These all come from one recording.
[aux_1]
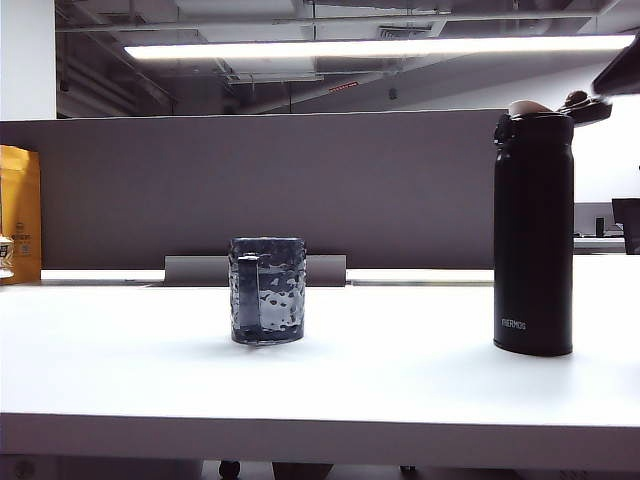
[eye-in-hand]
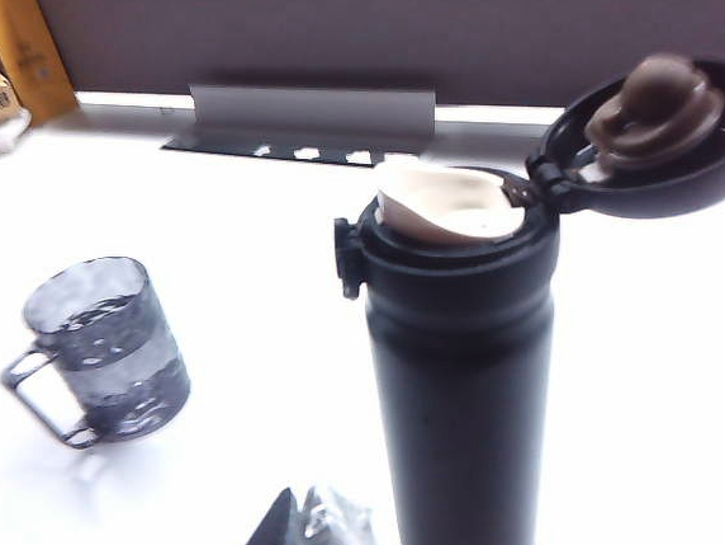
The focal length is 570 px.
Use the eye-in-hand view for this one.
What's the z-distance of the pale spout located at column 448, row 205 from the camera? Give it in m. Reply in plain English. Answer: About 0.171 m from the camera.
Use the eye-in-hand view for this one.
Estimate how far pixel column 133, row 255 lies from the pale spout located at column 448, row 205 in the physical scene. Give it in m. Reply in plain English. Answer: I'd say 0.478 m.
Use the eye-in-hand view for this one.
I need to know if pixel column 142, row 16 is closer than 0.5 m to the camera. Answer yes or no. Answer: no
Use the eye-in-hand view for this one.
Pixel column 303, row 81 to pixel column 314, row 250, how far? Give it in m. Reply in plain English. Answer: Looks like 0.333 m.
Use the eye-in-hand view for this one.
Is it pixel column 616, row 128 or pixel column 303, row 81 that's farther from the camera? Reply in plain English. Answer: That's pixel column 303, row 81.
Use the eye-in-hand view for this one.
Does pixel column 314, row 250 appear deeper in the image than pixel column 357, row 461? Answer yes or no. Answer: yes
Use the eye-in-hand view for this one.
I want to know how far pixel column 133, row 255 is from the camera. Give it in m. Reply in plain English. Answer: The camera is 0.575 m from pixel column 133, row 255.
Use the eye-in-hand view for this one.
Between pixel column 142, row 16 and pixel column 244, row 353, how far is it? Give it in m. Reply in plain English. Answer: Close to 0.613 m.
